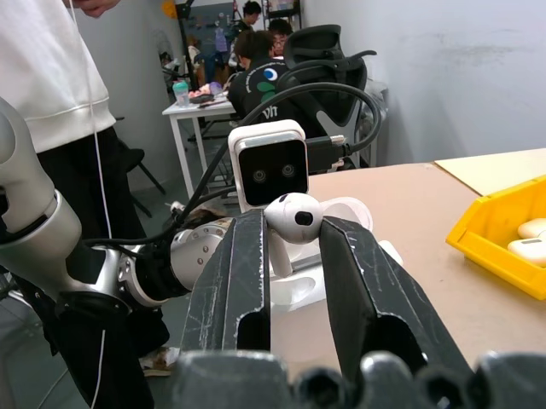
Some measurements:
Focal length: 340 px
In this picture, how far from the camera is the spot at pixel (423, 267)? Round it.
approx. 40 centimetres

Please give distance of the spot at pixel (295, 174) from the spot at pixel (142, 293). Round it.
approx. 20 centimetres

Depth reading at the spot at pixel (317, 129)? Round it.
approx. 123 centimetres

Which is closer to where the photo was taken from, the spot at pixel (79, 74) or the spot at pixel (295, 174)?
the spot at pixel (295, 174)

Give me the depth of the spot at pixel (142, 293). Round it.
approx. 31 centimetres

